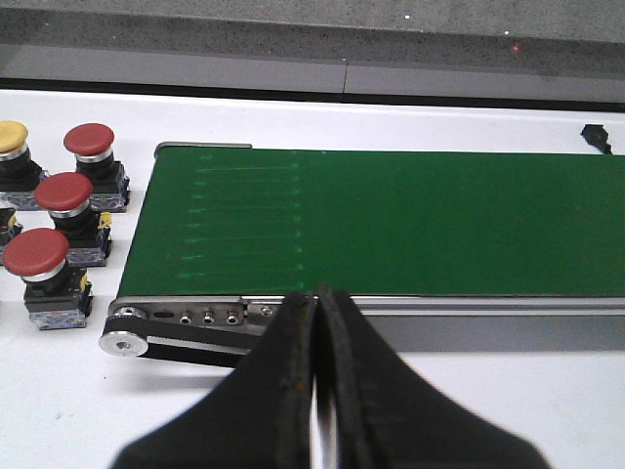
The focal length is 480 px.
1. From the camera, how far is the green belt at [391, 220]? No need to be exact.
36 centimeters
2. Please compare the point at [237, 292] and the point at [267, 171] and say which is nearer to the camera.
The point at [237, 292]
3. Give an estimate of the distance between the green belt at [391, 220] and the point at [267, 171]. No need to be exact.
11 centimeters
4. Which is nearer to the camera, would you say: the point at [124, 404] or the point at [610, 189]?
The point at [124, 404]
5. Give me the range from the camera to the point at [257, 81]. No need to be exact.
57 centimeters
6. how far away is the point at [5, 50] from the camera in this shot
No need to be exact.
53 centimeters
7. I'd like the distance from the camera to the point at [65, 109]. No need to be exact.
54 centimeters
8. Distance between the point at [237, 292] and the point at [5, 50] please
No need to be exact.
43 centimeters
